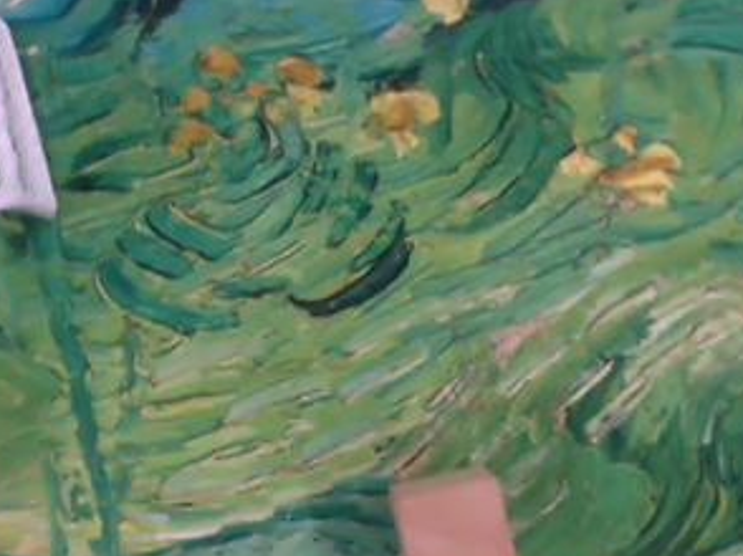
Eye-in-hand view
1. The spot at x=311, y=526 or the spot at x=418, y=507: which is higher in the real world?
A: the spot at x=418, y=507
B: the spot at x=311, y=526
A
